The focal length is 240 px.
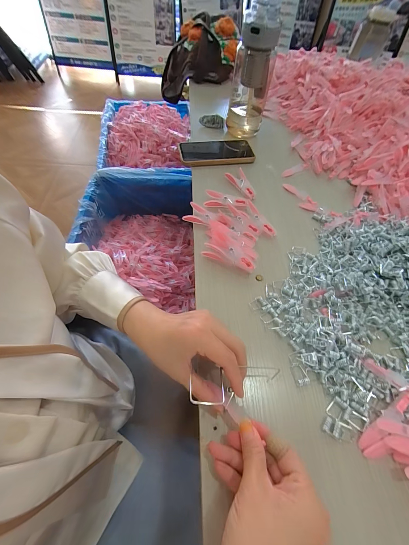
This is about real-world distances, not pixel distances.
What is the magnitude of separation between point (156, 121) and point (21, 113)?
1595 mm

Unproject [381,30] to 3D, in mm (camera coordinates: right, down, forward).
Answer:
(630, -861, 841)

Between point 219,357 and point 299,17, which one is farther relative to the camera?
point 299,17

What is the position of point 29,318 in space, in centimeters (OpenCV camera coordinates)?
(-15.5, 4.1, 21.0)

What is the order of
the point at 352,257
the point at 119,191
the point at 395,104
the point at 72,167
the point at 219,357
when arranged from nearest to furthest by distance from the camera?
the point at 219,357, the point at 352,257, the point at 395,104, the point at 119,191, the point at 72,167

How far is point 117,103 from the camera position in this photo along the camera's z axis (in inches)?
49.97

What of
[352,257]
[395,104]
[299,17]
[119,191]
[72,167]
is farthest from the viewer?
[299,17]

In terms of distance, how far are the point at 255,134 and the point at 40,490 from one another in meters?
0.661

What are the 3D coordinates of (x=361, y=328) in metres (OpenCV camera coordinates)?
(0.200, 0.072, 0.303)

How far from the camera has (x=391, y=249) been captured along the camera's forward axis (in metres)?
0.353

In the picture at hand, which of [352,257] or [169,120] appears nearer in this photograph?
[352,257]

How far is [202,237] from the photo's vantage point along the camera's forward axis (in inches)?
15.27

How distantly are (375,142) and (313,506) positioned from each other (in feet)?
2.105

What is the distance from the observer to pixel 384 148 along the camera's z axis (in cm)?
49.3

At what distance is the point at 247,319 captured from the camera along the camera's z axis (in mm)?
312

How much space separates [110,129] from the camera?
3.758 feet

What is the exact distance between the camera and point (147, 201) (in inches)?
42.15

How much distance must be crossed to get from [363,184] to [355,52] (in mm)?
820

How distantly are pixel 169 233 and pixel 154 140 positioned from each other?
1.534 ft

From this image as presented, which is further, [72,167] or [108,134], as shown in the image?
[72,167]

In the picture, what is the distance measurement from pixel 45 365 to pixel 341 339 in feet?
1.047

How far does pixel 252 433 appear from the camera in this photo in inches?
8.48

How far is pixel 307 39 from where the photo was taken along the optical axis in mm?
1840
